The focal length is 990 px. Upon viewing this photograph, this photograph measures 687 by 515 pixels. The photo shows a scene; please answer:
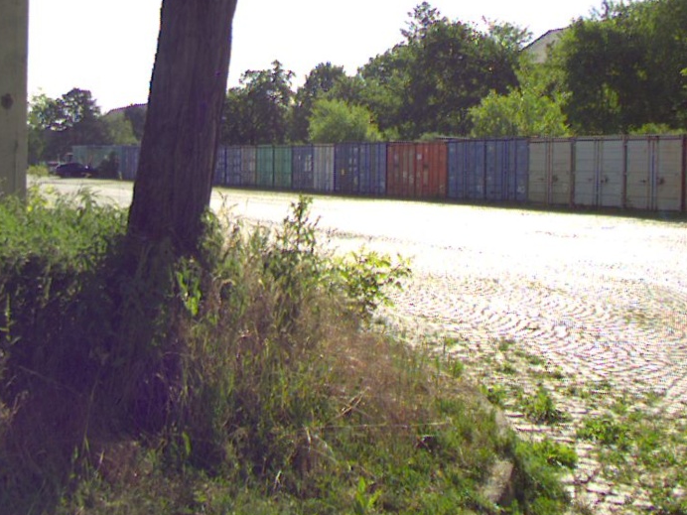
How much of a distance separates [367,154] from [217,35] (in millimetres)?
45025

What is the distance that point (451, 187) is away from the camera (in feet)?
146

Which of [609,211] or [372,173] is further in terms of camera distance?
[372,173]

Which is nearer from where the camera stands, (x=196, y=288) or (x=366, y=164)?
(x=196, y=288)

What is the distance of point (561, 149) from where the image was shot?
127ft

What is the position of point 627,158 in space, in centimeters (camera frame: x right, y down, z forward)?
(950, -335, 3596)

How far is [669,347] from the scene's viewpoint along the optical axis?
9.09 meters

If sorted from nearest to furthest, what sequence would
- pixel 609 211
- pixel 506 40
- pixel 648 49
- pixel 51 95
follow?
pixel 51 95 → pixel 609 211 → pixel 648 49 → pixel 506 40

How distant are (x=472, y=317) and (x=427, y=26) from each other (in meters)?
71.9

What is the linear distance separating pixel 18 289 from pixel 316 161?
165 ft

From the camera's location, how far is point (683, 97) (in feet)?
204

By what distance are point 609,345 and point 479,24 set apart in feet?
243

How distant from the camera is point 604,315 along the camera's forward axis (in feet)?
35.1

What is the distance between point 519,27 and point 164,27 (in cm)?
7713

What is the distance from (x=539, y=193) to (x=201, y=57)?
35.4 metres

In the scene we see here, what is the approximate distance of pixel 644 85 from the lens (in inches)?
2489

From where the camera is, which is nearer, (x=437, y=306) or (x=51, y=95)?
(x=437, y=306)

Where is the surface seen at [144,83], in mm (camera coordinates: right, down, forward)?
(-1154, -966, 5581)

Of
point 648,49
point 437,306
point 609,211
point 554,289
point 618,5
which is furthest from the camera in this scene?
point 618,5

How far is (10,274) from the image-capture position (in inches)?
198

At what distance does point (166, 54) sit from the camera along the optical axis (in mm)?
5397

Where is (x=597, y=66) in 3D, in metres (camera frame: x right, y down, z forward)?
(15.38, -11.48, 64.27)

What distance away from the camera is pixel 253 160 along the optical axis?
61926mm
